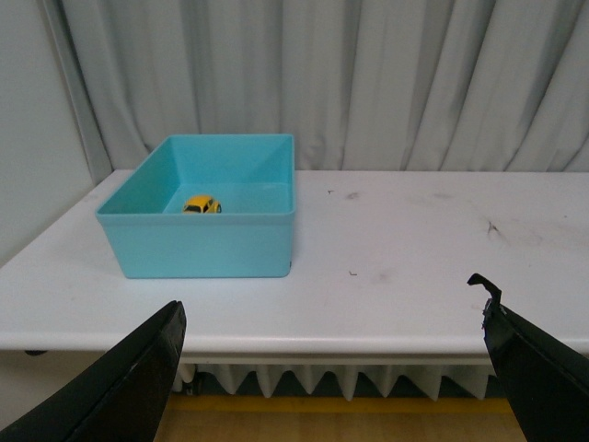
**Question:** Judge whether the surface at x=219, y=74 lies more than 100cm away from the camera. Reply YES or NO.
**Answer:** NO

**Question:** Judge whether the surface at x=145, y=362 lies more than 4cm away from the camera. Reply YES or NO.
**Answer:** YES

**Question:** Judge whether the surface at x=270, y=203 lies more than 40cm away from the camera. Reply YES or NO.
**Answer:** YES

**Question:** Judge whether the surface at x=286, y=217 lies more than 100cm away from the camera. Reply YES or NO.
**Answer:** NO

